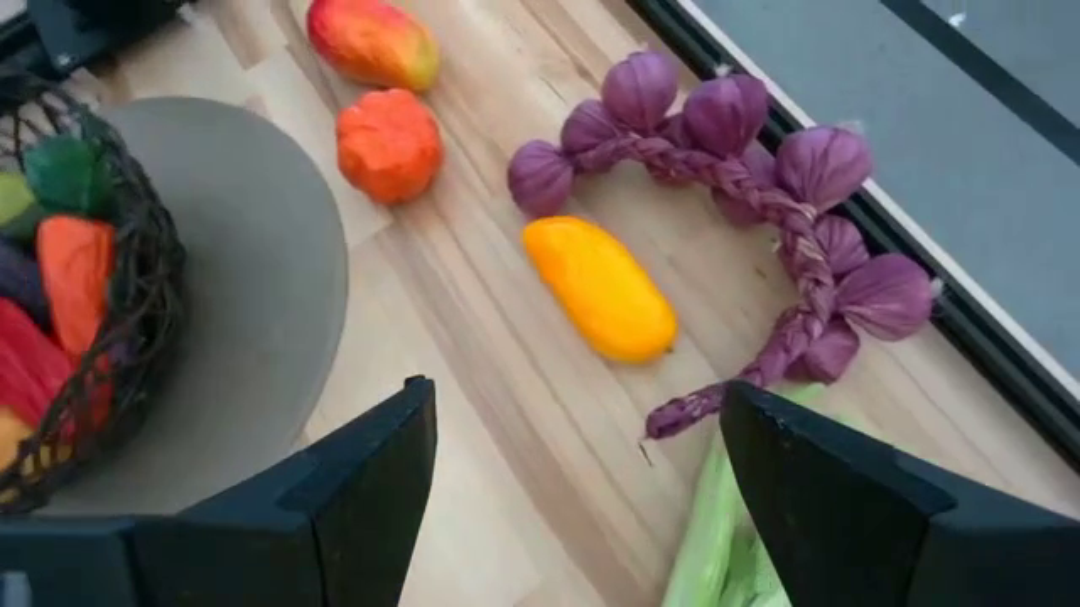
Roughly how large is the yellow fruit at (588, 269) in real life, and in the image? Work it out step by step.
Physical span ~ 11.0 cm
Edge pixels: (550, 217), (654, 359)
Apparent span = sqrt((654 - 550)**2 + (359 - 217)**2) = 176 px
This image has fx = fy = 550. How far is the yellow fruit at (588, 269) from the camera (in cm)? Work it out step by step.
Distance = focal length * physical span / apparent span = 550 * 11.0 / 176 = 34.4 cm
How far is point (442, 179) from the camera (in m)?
0.418
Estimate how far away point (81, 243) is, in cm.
32.6
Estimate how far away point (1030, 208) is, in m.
1.196
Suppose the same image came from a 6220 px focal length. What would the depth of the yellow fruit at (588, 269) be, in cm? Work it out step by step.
Distance = focal length * physical span / apparent span = 6220 * 11.0 / 176 = 388.8 cm
